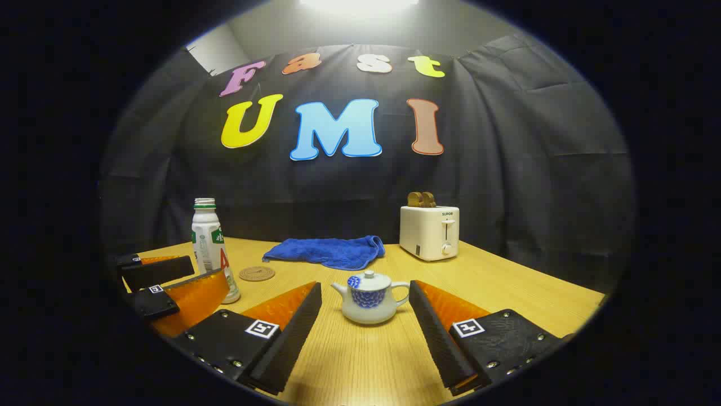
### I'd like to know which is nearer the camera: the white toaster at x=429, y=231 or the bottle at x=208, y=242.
the bottle

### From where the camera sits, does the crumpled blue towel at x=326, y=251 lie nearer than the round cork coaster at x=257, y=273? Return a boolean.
false

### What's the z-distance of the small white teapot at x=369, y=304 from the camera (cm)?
around 19 centimeters

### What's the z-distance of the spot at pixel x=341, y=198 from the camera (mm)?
around 653 millimeters

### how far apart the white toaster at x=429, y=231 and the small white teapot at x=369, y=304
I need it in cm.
around 30 centimeters

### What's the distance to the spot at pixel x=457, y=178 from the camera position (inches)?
around 28 inches

